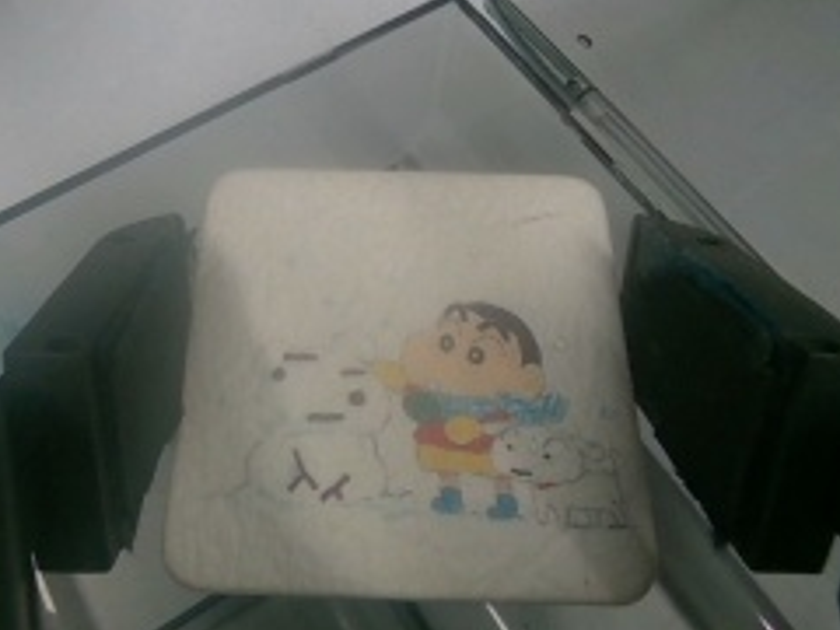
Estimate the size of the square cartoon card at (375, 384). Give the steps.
Physical size ≈ 4.9 cm
Edge pixels: (187, 380), (628, 390)
Size in the image = sqrt((628 - 187)^2 + (390 - 380)^2) = 441 px
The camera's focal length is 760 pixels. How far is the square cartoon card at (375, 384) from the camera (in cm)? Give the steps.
Distance = focal length * physical size / size in the image = 760 * 4.9 / 441 = 8.4 cm
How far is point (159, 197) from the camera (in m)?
0.17
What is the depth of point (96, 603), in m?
0.13
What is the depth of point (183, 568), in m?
0.08
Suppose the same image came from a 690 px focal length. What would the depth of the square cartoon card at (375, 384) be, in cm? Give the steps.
Distance = focal length * physical size / size in the image = 690 * 4.9 / 441 = 7.7 cm
